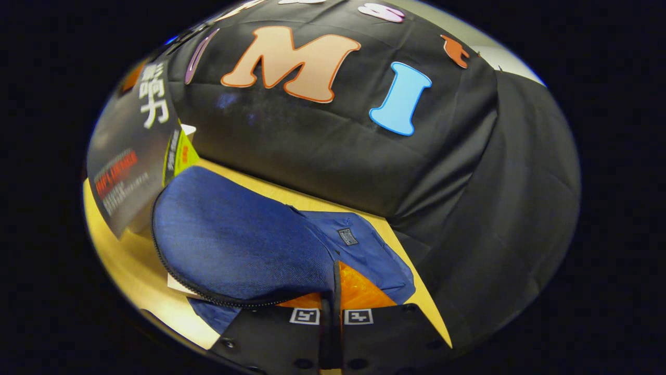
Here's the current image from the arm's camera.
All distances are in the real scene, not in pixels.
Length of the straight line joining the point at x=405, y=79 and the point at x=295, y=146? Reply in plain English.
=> It comes to 18.2 inches.
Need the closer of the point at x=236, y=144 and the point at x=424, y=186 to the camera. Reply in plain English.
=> The point at x=236, y=144 is in front.
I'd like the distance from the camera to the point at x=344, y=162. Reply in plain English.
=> 20.9 inches or so.
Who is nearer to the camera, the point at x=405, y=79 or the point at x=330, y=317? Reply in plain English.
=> The point at x=330, y=317 is closer to the camera.
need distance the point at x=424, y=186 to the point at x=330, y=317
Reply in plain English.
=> Somewhere around 25.2 inches.
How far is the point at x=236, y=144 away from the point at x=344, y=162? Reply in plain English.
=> The distance is about 14.9 inches.
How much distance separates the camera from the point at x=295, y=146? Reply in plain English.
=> Around 19.4 inches.
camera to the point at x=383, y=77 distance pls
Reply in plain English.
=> That's 15.9 inches.
